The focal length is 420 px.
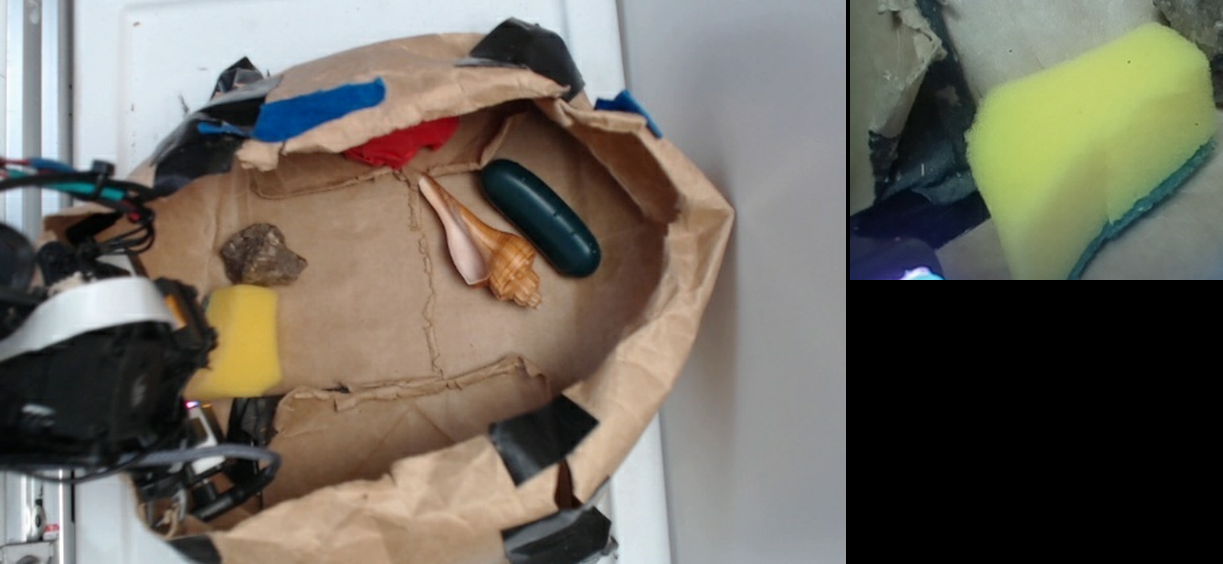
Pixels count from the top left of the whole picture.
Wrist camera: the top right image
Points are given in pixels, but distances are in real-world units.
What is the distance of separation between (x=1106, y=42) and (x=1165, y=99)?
1.14 inches

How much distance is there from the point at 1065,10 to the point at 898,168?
2.33 inches

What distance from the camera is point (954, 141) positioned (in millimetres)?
107

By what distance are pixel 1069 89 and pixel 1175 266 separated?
5.5 cm

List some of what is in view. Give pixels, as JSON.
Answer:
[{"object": "green sponge", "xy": [1091, 160]}]

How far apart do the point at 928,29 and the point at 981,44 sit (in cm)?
2.1

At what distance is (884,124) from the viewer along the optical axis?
89 mm

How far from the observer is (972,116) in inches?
4.35

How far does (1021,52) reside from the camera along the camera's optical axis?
11.2cm

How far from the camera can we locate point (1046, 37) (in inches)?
4.39

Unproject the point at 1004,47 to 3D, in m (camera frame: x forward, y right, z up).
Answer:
(0.112, -0.009, 0.025)

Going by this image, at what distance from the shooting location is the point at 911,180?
0.105 meters

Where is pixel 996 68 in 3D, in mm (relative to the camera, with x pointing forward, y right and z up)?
(112, -11, 19)

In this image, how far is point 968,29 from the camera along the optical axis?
0.113m

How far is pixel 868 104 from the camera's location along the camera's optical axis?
11.2 cm

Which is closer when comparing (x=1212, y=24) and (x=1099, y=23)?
(x=1212, y=24)
